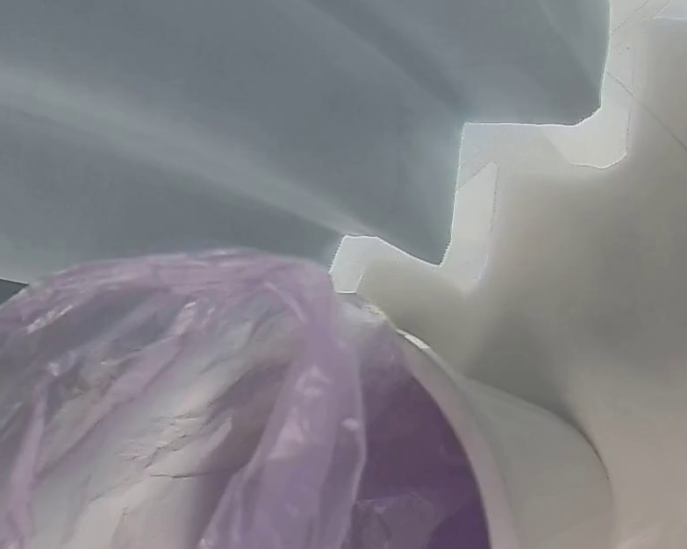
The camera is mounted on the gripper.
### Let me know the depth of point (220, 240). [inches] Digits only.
18

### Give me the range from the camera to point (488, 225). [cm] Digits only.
44

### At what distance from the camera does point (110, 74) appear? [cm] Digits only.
22

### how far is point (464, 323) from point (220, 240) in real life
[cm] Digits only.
25

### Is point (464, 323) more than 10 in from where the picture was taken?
yes

